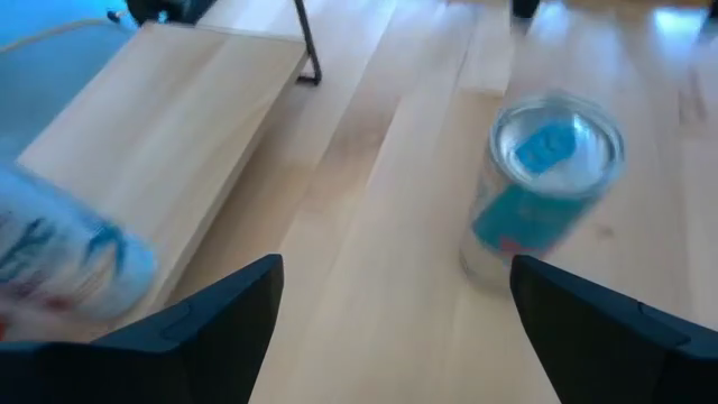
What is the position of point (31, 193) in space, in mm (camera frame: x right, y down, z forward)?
(-146, -5, 159)

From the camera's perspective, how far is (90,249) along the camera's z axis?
18.6cm

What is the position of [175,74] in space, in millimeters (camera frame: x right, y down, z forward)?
(-176, -124, 340)

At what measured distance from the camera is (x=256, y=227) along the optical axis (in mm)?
297

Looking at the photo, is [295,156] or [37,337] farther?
[295,156]

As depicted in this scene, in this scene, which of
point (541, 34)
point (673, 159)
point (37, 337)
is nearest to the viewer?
point (37, 337)

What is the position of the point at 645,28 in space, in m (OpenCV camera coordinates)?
(0.280, -0.175, 0.355)

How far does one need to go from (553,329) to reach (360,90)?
315 millimetres

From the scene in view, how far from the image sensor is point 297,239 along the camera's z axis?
0.941ft

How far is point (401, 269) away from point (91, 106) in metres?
0.320

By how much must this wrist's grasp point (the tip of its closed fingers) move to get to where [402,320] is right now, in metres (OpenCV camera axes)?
(0.017, 0.059, 0.137)

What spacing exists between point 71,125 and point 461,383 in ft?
1.261

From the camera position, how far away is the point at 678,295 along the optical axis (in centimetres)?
23.2

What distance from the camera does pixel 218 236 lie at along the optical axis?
29.7 centimetres

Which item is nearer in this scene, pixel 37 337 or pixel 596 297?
pixel 596 297

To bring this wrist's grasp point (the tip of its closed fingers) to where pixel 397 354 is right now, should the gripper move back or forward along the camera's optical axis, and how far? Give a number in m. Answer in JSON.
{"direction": "forward", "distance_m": 0.127}

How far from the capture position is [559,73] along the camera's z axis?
340 millimetres

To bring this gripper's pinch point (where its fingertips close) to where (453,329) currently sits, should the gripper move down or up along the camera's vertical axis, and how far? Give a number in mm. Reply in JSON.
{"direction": "down", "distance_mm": 63}

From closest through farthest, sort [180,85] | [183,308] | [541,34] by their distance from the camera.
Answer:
[183,308]
[180,85]
[541,34]

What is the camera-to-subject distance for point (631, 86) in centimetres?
32.1

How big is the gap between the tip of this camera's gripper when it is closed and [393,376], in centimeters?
15.1

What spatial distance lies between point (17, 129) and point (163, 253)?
2039 millimetres

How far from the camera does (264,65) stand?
329 mm

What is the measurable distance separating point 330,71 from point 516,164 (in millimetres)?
283

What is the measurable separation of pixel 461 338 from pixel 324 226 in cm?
13.0

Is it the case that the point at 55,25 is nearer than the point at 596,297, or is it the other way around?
the point at 596,297

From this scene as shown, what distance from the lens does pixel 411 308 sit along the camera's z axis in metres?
0.250
